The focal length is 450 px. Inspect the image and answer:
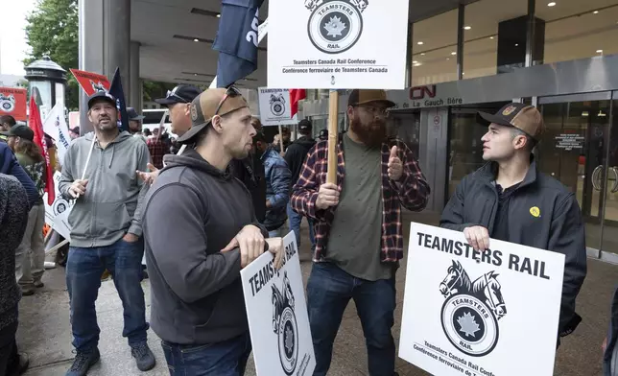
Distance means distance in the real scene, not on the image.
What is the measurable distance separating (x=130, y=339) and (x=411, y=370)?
2233 millimetres

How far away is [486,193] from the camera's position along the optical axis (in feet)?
7.88

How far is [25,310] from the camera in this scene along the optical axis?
473cm

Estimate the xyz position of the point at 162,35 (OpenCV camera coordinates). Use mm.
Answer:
(-4482, -4688, 13648)

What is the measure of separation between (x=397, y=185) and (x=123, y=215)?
2079 mm

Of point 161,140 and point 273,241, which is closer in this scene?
point 273,241

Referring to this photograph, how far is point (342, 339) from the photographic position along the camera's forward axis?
13.3ft

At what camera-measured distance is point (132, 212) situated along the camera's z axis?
3.46 m

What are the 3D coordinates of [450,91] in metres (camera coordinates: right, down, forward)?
(3.09, -2.11, 9.74)

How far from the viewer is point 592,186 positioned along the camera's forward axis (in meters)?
7.36

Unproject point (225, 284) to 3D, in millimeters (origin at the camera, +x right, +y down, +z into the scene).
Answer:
(-313, 364, 1682)

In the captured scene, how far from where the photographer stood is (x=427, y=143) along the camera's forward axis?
10766mm

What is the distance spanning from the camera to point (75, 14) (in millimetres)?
25938

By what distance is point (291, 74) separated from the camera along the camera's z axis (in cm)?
233

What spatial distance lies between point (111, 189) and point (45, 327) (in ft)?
6.37

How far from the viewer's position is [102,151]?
3.44 metres

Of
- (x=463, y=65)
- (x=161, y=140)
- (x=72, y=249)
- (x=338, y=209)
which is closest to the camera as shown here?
(x=338, y=209)

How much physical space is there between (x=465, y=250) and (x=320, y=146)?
3.83 feet

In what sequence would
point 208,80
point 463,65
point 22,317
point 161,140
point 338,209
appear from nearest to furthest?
point 338,209 < point 22,317 < point 161,140 < point 463,65 < point 208,80

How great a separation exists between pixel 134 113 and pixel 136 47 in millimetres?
8965

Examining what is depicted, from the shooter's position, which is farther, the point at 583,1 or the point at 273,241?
the point at 583,1

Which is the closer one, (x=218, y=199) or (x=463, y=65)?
(x=218, y=199)

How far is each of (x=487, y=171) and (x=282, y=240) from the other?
1285 millimetres
